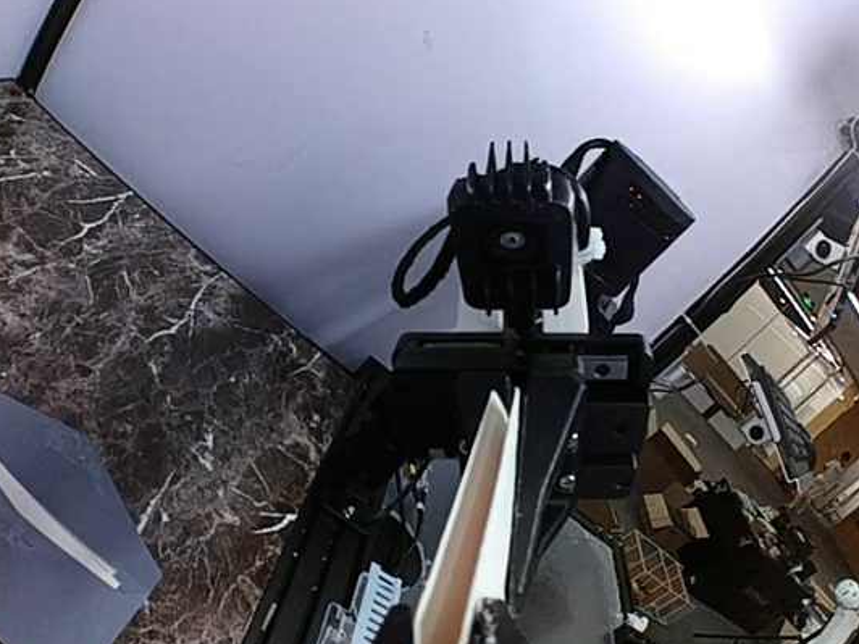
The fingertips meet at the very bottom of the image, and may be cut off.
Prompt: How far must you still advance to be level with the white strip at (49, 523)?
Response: 6.5in

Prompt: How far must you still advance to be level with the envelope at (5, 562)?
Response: 4.6in

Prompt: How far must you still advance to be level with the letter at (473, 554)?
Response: 0.4in

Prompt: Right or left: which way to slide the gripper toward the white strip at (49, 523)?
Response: left

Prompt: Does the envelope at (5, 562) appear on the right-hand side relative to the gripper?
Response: no

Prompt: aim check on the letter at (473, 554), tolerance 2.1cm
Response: yes

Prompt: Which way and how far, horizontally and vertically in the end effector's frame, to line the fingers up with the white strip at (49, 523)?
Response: left by 10.9in / down by 6.5in

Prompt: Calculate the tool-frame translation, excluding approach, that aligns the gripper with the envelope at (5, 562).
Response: left by 11.3in / down by 6.4in

